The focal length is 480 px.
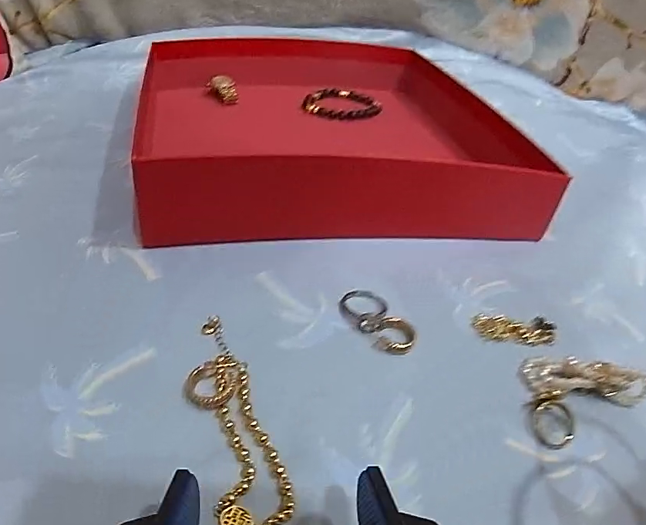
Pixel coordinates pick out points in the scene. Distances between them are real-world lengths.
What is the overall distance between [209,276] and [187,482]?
119 mm

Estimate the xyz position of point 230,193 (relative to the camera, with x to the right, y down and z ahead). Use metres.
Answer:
(-0.041, -0.032, 0.212)

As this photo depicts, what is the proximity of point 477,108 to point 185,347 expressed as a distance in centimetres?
28.3

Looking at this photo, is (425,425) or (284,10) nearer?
(425,425)

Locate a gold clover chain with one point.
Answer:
[513, 327]

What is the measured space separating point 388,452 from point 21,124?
373mm

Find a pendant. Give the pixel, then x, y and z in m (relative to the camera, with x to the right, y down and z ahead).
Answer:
[237, 519], at (-0.025, 0.075, 0.123)

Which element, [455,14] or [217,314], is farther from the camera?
[455,14]

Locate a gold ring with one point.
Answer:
(223, 87)

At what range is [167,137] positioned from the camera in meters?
0.315

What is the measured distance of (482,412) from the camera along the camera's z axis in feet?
0.561

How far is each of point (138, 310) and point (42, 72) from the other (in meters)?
0.341

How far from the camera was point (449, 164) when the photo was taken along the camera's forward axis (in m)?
0.230

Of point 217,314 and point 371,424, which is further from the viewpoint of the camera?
point 217,314

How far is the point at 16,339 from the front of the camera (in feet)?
0.530

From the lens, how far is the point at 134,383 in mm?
156

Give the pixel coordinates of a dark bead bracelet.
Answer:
(342, 104)

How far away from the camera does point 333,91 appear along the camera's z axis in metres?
0.410

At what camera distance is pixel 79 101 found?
0.362 meters

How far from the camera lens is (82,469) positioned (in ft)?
0.413

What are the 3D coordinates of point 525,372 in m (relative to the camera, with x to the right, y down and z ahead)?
(0.089, 0.044, 0.191)

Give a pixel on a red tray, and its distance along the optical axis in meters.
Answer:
(345, 203), 0.232 meters
